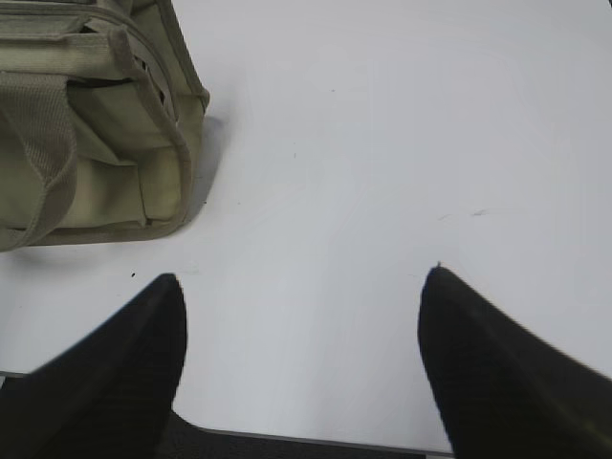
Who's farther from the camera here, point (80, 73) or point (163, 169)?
Point (163, 169).
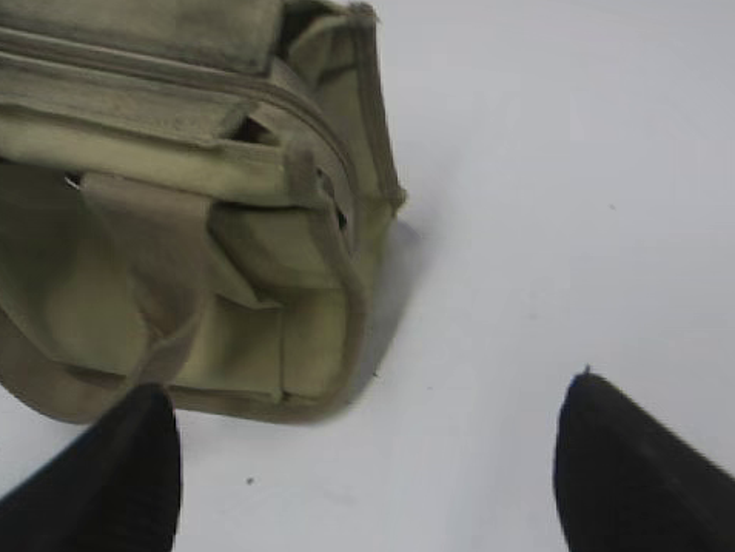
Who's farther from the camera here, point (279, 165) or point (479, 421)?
Point (479, 421).
